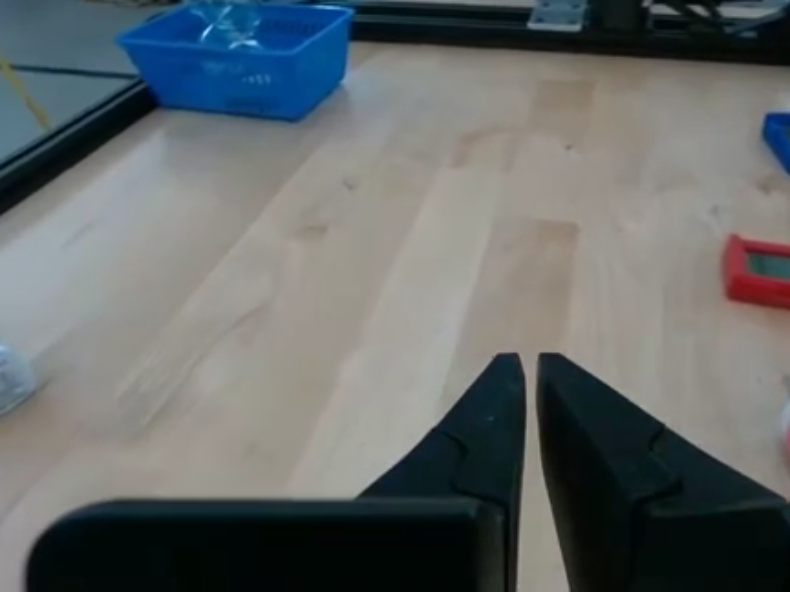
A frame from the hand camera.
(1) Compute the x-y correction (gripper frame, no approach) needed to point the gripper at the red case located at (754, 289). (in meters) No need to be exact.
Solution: right by 0.13, down by 0.05
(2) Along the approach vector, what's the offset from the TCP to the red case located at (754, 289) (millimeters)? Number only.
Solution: 169
